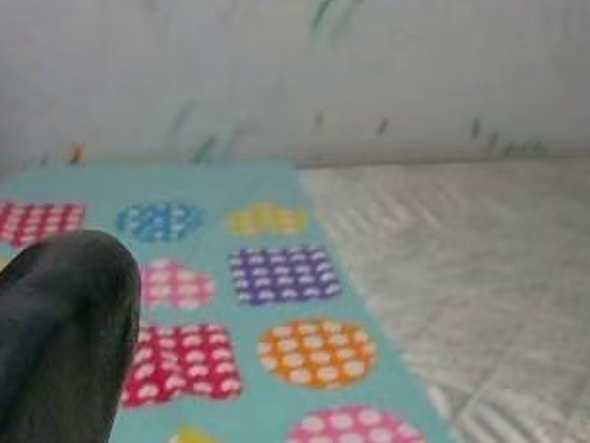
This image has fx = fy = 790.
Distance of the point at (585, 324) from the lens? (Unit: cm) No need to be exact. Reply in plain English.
In camera coordinates, the point at (585, 324) has a depth of 93 centimeters.

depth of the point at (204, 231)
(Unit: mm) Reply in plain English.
From the lens, the point at (204, 231) is about 1101 millimeters away.

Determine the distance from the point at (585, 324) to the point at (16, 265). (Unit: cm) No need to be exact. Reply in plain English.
distance from the point at (585, 324) to the point at (16, 265) is roughly 93 centimeters

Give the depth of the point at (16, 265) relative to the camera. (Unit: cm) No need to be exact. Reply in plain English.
Looking through the camera, the point at (16, 265) is about 9 centimeters away.

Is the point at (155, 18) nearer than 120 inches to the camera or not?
Yes.

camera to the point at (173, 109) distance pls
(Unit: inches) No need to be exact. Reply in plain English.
From where the picture was taken, the point at (173, 109) is about 52 inches away.

